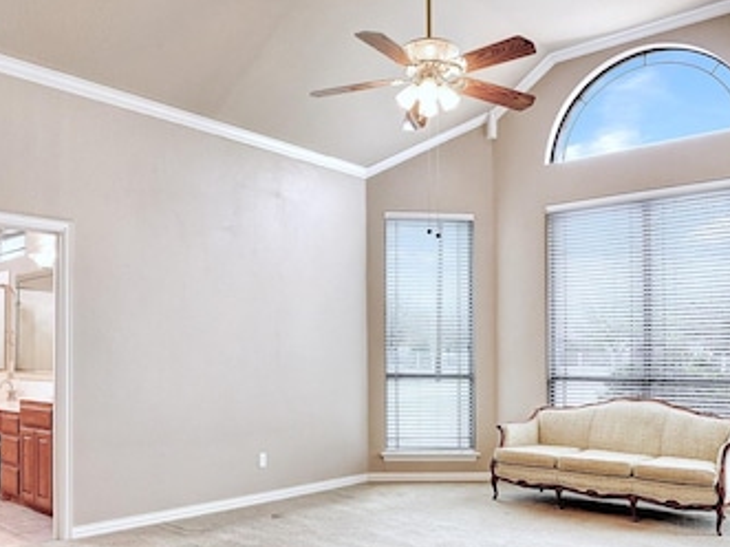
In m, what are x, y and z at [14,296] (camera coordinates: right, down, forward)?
(-3.68, 0.26, 7.56)

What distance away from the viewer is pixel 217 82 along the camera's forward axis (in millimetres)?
5494

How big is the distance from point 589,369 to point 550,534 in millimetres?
2089

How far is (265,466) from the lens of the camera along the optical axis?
240 inches

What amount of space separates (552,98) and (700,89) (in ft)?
4.19

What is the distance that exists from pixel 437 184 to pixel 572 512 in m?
3.37

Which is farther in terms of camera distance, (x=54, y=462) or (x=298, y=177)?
(x=298, y=177)

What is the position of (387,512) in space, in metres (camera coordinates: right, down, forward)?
(0.18, 1.91, 5.60)

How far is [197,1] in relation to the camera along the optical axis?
15.5ft

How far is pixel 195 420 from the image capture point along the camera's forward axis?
18.4 ft

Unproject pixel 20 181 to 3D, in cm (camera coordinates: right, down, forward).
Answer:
(-224, -58, 476)

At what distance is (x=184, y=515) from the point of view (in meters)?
5.42

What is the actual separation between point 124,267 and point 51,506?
6.34 feet

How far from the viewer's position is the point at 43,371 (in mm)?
7066

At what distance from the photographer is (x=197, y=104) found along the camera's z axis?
18.6 ft

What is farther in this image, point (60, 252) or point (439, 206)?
point (439, 206)

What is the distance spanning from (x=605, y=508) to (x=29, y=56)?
540 centimetres

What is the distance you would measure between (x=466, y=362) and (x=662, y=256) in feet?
6.67

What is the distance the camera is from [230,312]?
5977 millimetres

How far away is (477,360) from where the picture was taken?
7.07 metres
